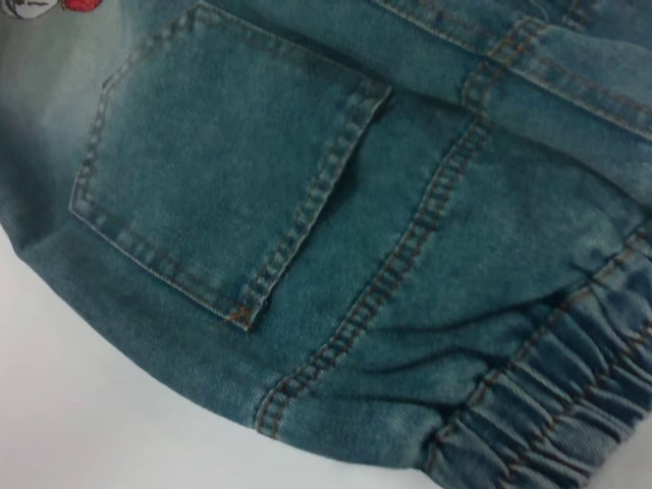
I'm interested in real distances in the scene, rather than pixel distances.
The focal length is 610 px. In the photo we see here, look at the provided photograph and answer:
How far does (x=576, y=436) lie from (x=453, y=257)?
0.072 meters

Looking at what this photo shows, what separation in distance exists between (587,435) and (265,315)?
12.6 centimetres

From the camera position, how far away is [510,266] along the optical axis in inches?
8.71

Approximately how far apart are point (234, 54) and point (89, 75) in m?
0.087

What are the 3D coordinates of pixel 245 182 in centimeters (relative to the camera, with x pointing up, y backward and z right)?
(2.7, -26.8, -3.8)

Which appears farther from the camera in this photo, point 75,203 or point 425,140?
point 75,203

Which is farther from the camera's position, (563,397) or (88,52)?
(88,52)

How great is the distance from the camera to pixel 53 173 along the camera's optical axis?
31.1 cm

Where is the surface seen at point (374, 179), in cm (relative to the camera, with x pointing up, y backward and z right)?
(2.7, -25.0, 1.7)

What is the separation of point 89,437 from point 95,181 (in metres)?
0.117

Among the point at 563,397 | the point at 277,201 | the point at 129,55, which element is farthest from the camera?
the point at 129,55

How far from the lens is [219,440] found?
246mm

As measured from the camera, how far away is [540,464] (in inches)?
8.21

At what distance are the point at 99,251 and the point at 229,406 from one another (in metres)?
0.102

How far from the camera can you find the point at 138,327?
26.8 centimetres

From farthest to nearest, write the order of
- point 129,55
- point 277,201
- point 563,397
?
point 129,55
point 277,201
point 563,397

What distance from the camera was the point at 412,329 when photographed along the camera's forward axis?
230 millimetres

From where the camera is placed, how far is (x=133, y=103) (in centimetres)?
30.0

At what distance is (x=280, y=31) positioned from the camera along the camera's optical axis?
0.279 metres

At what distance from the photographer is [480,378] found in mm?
223

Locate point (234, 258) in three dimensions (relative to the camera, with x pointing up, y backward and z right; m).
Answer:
(-0.005, -0.261, -0.041)

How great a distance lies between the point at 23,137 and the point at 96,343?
12.3 cm

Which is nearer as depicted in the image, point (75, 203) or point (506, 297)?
point (506, 297)
